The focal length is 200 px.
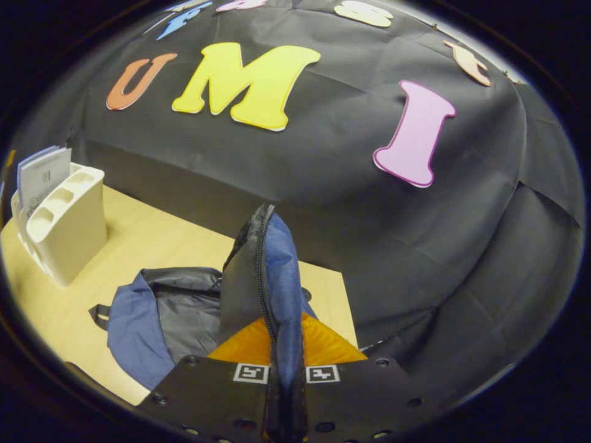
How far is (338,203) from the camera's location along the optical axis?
0.468 metres

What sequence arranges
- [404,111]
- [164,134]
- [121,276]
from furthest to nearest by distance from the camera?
[164,134]
[404,111]
[121,276]

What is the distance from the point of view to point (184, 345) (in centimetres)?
23.4

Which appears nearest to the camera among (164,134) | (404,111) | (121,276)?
(121,276)

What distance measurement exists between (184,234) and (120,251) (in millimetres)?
199

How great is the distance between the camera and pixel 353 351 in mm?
78

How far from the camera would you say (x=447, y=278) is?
472mm

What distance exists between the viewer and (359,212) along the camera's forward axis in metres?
0.471

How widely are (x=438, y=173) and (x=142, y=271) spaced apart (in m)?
0.689

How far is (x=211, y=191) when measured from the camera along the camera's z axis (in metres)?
0.497

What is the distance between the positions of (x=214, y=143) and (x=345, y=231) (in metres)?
0.416

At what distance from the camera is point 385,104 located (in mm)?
349

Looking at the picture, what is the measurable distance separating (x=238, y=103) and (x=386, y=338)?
3.340 feet

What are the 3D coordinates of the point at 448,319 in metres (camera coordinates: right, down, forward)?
(0.506, 0.335, 0.436)

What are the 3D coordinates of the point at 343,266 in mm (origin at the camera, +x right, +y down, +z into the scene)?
(143, 147, 568)

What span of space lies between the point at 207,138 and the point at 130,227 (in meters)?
0.350

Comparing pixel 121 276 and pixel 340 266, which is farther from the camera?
pixel 340 266

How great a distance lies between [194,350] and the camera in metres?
0.234

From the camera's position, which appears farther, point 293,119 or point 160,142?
point 160,142

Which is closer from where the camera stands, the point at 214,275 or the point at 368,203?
the point at 214,275

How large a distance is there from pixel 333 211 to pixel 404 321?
53.5cm

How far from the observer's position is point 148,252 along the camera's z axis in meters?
0.388

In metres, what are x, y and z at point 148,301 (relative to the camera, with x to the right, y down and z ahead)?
(-0.266, 0.158, 0.266)
